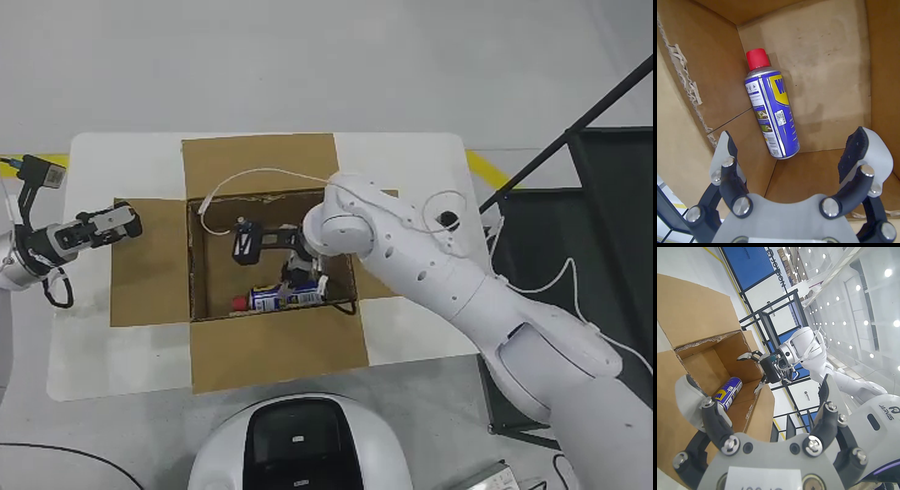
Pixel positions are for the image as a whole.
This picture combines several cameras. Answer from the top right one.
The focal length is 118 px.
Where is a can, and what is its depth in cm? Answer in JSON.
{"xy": [772, 113], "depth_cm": 19.4}
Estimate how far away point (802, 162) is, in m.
0.258
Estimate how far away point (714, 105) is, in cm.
13.4
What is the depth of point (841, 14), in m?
0.174
